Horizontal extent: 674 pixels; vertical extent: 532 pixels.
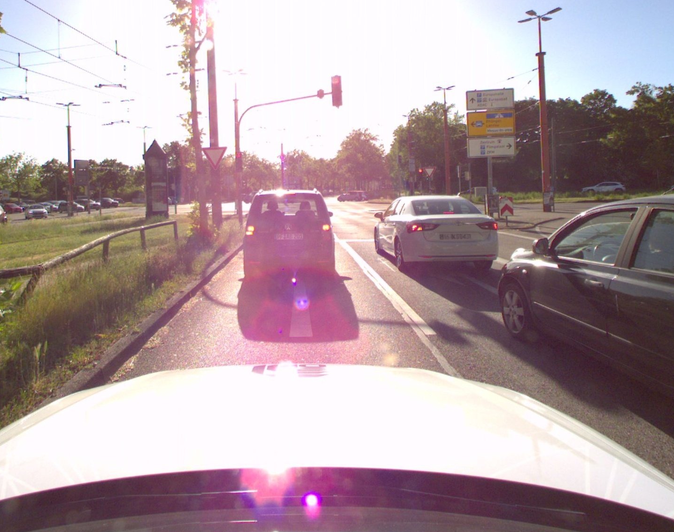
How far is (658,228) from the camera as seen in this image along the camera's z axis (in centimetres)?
352

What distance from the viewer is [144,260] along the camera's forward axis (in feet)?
27.1

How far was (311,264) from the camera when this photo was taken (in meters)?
8.49

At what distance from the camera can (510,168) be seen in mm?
67899

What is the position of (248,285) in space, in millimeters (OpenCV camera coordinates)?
(-1568, 330, 7868)

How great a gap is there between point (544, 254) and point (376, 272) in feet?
15.0

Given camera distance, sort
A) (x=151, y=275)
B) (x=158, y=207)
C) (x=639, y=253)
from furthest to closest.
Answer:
(x=158, y=207) > (x=151, y=275) > (x=639, y=253)

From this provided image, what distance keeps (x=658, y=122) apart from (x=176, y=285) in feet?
251

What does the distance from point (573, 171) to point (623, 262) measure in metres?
73.7

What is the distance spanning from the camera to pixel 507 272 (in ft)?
17.2

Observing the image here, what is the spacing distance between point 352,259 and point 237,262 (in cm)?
263

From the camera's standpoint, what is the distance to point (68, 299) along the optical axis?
508 centimetres

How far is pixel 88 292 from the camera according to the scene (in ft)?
17.6

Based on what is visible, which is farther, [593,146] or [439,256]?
[593,146]

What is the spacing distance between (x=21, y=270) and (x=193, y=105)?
26.1ft

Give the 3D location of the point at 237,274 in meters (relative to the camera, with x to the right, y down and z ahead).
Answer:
(-1.94, 0.17, 8.67)

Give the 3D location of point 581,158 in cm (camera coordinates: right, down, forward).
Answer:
(3170, -1413, 6276)

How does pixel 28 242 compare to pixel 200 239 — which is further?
pixel 28 242

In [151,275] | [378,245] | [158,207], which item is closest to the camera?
[151,275]

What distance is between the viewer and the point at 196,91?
11607 millimetres

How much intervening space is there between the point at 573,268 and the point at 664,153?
7188 cm

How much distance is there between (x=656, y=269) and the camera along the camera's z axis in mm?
3384

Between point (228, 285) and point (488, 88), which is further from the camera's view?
point (488, 88)
